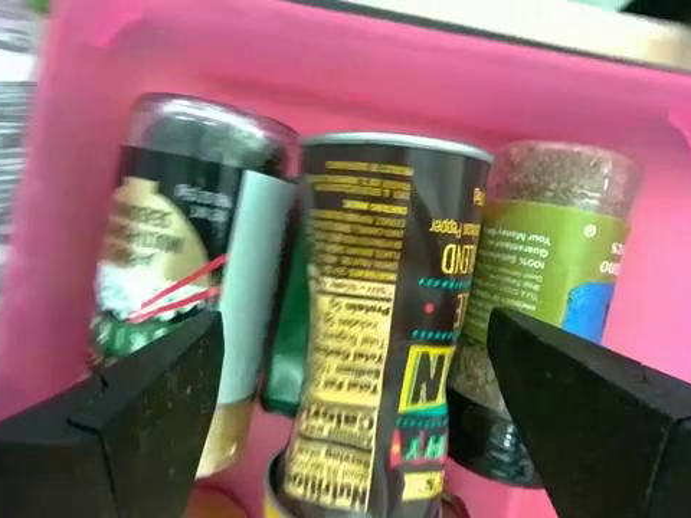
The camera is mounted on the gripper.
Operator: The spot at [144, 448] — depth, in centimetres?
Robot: 7 centimetres
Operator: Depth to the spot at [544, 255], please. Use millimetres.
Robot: 143 millimetres
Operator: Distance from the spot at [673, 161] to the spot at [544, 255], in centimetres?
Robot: 4 centimetres
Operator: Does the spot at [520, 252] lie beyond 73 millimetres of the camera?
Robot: Yes
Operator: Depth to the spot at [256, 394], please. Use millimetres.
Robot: 153 millimetres
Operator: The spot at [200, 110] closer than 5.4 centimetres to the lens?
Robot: No
